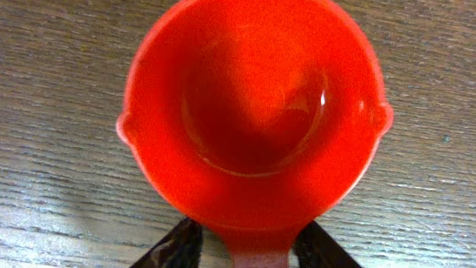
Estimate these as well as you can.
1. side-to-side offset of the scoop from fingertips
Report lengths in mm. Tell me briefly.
For the scoop: 1 mm right.
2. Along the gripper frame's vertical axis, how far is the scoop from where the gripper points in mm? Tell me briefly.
Should be 36 mm up.
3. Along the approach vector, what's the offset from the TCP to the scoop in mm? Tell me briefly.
13 mm in the pointing direction.
